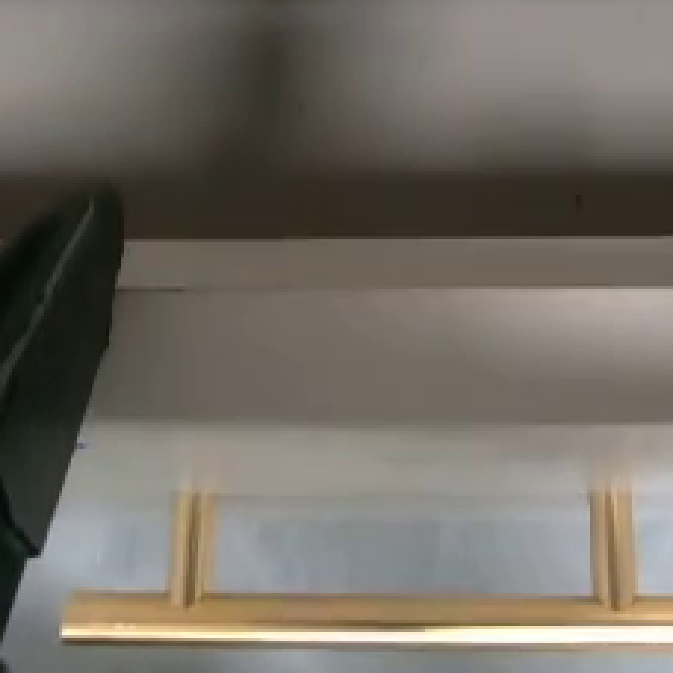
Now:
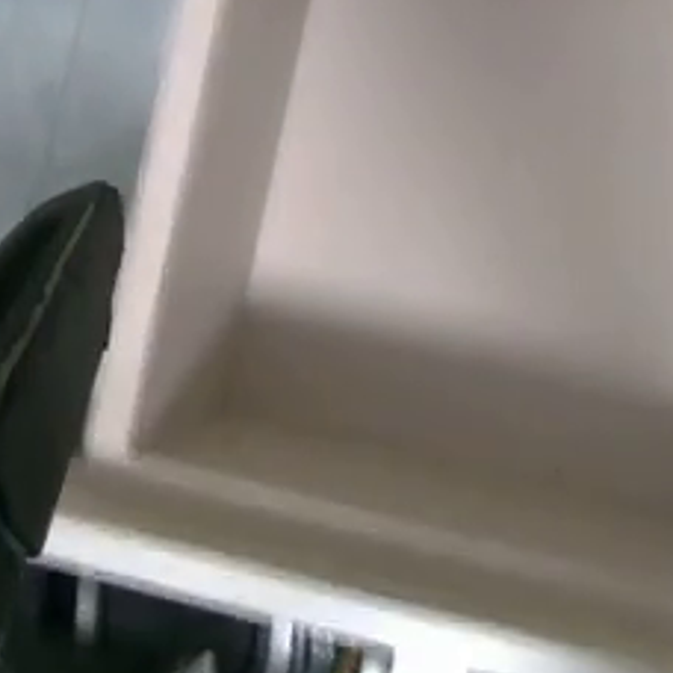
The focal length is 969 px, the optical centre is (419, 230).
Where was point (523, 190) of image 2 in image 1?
out of view
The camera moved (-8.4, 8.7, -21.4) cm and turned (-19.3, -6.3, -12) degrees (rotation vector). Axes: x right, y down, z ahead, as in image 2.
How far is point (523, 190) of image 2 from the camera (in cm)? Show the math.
Same point in image 1: out of view, so can't triangulate
Depth ≈ 50.4 cm
